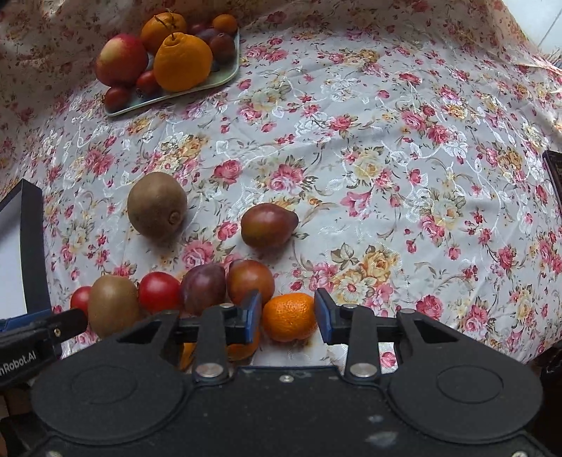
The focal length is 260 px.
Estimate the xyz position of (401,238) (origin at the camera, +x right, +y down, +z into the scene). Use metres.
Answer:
(0.093, 0.006, 0.202)

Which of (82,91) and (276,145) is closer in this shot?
(276,145)

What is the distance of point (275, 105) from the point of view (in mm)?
244

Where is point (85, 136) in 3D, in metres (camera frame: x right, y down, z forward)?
(-0.268, -0.125, 0.253)

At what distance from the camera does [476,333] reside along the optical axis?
0.18 meters

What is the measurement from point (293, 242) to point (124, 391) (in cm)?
16.9

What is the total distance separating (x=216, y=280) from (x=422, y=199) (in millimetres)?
183

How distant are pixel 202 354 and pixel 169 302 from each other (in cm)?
13.3

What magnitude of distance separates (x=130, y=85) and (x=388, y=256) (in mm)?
351

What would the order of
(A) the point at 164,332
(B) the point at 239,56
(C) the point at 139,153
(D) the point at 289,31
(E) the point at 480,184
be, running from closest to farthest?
1. (A) the point at 164,332
2. (E) the point at 480,184
3. (C) the point at 139,153
4. (B) the point at 239,56
5. (D) the point at 289,31

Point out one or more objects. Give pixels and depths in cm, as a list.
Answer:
- dark purple plum [203,288]: 17.1 cm
- pear-shaped reddish fruit [269,225]: 18.2 cm
- red apple [121,60]: 21.5 cm
- reddish-brown round fruit [249,281]: 17.0 cm
- dimpled orange mandarin [289,316]: 16.0 cm

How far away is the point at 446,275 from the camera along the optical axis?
0.627ft

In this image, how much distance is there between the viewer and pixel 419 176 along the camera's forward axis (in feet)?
0.71

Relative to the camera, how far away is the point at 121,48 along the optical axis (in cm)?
20.7

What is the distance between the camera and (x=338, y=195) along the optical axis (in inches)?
8.40

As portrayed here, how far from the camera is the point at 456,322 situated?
0.18 metres

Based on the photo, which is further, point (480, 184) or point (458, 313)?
point (480, 184)

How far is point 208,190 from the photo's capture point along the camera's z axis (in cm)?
22.0
